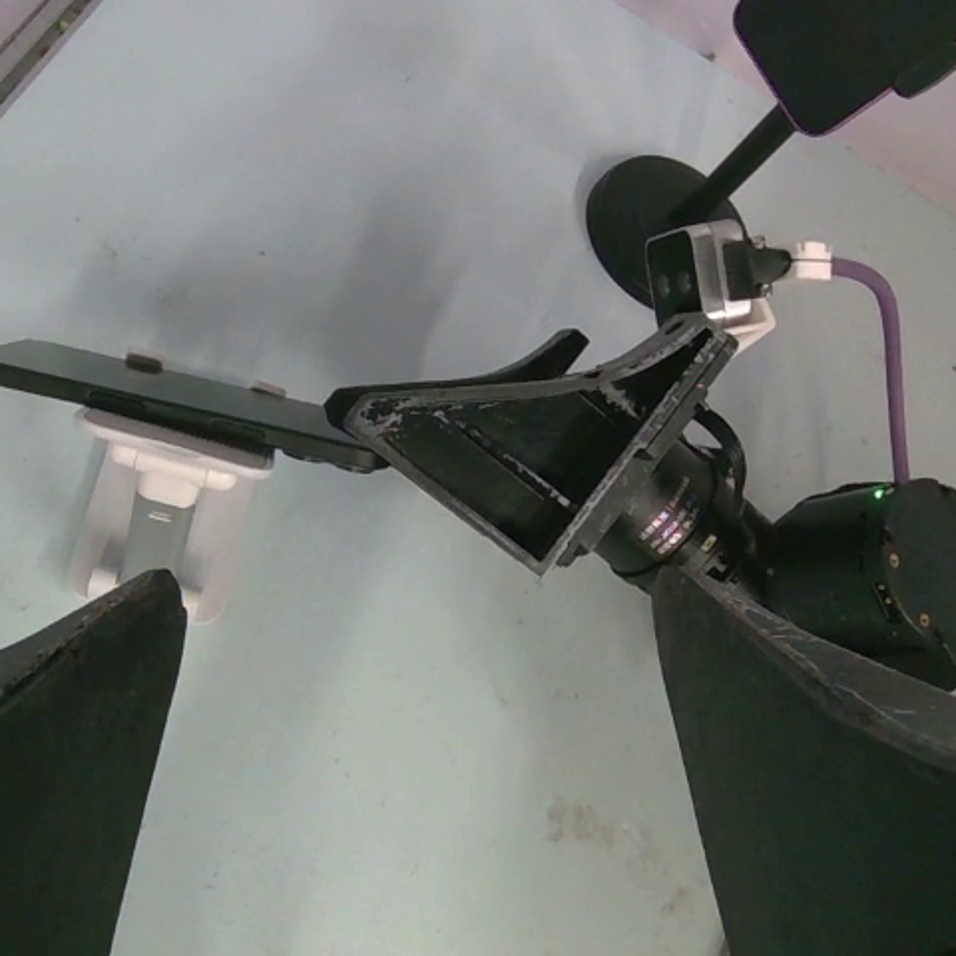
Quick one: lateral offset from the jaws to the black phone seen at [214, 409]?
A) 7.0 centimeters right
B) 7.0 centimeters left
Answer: B
